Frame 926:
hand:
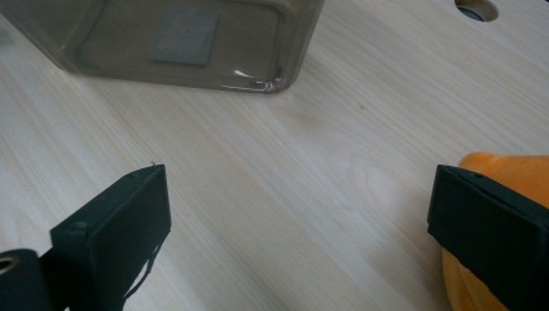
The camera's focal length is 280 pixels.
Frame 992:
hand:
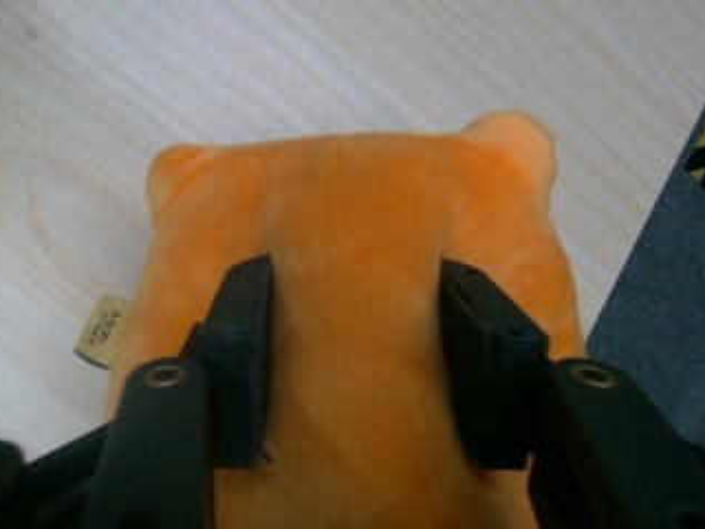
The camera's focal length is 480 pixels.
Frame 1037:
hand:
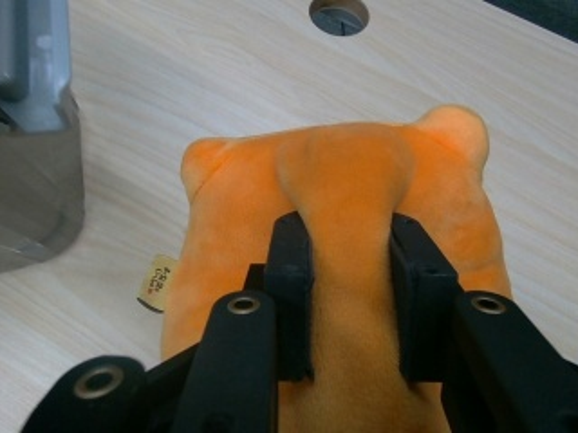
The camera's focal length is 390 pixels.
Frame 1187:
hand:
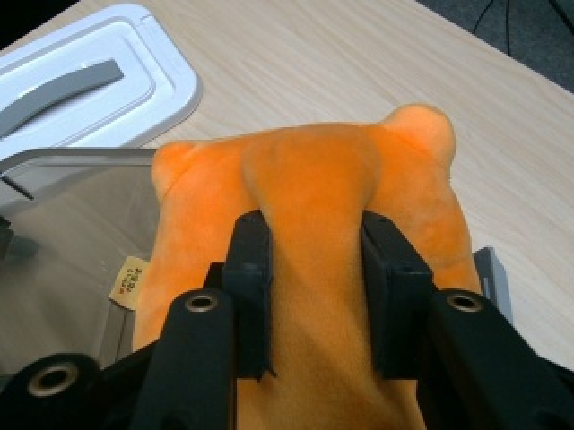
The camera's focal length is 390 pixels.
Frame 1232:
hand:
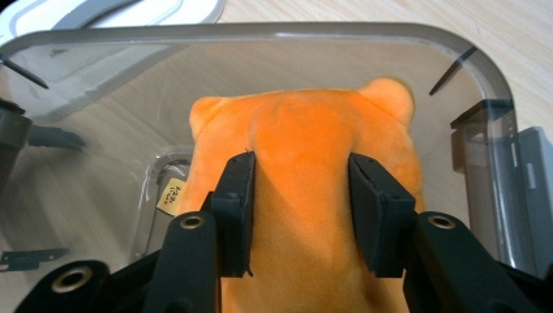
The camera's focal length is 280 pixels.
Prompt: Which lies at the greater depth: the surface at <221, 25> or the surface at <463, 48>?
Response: The surface at <221, 25>

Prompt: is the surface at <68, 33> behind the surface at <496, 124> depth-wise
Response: Yes

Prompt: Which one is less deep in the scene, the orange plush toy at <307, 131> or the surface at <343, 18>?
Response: The orange plush toy at <307, 131>

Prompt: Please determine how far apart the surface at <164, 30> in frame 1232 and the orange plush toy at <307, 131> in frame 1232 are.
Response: 85 mm

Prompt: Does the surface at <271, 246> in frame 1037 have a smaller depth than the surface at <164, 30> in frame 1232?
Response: Yes

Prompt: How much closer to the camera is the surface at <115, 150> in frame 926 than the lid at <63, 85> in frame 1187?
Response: 159 mm

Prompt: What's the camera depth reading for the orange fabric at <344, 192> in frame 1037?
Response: 98 mm

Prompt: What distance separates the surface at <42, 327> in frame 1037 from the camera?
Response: 225 mm

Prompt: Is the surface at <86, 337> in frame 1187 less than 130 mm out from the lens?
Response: No

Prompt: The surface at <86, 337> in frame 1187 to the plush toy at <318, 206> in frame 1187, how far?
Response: 266 mm

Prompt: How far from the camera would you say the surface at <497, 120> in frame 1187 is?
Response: 345 mm

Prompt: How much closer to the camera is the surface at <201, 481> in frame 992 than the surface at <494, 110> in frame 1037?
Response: 244 mm

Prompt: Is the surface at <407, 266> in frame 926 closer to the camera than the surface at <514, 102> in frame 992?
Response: Yes

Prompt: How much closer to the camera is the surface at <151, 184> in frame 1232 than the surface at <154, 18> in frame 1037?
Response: 56 mm

